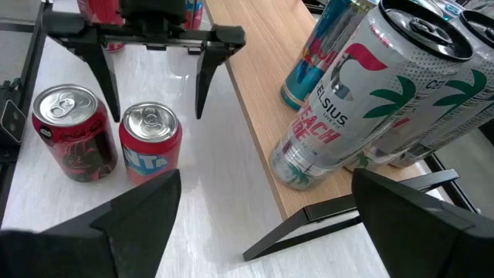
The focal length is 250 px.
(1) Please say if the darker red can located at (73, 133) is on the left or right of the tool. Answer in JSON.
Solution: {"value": "left"}
